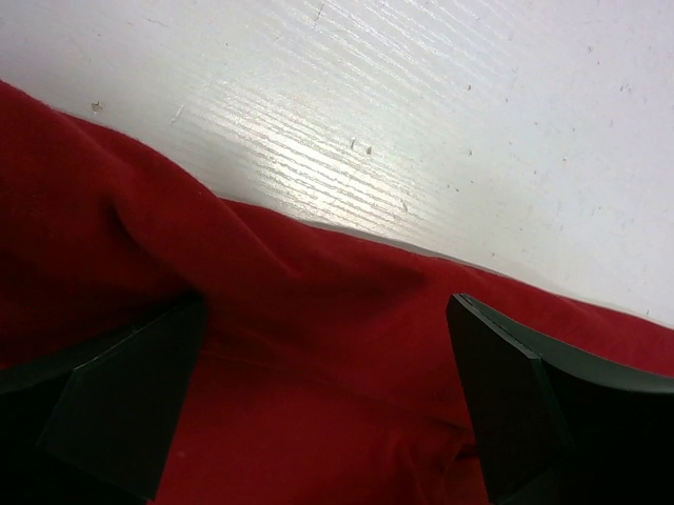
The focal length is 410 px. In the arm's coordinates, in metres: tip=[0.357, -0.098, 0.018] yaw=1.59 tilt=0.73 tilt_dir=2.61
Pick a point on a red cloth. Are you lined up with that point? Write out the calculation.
Red cloth: pixel (326, 399)
Where the gripper would land if it went straight down: (304, 290)
Gap right in the picture ~ 0.011 m
Gap up in the picture ~ -0.056 m
Picture right, in the arm's axes = (cos(yaw), sin(yaw)) = (cos(1.59), sin(1.59)) = (-0.019, 1.000)
Picture up, in the arm's axes = (-sin(yaw), cos(yaw)) = (-1.000, -0.019)
Move = gap right * picture right + gap up * picture up = 0.011 * (-0.019, 1.000) + (-0.056) * (-1.000, -0.019) = (0.056, 0.012) m
Goal = tip + move = (0.357, -0.098) + (0.056, 0.012) = (0.413, -0.086) m
Distance to move = sqrt(0.056**2 + 0.012**2) = 0.057 m
Lined up (within 0.02 m)? 0.057 >= 0.02, so no
